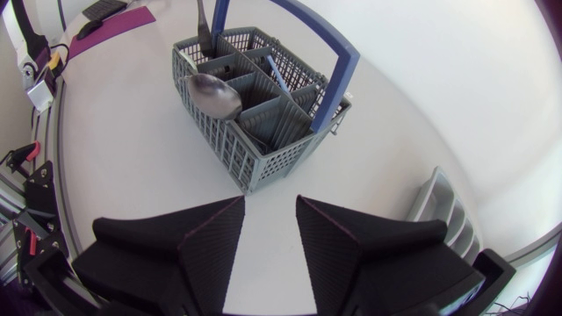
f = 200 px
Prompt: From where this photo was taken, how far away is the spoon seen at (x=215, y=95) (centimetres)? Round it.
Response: 13 centimetres

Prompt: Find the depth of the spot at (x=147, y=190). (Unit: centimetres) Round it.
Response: 23 centimetres

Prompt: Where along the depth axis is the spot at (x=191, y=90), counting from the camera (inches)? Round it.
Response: 5 inches

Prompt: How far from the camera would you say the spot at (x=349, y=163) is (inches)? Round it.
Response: 13 inches

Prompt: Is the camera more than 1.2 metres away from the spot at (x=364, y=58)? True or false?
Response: false

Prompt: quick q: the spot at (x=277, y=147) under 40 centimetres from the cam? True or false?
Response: true

